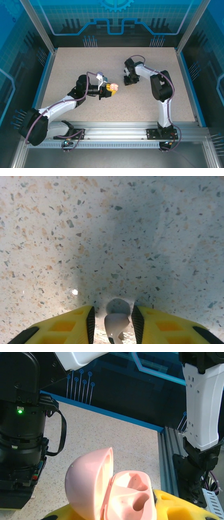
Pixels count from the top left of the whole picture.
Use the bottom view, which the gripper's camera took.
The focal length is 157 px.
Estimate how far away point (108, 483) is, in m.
0.08
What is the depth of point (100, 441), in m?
0.51
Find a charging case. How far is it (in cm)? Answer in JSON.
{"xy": [130, 506], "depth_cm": 6.7}
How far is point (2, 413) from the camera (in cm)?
18.9
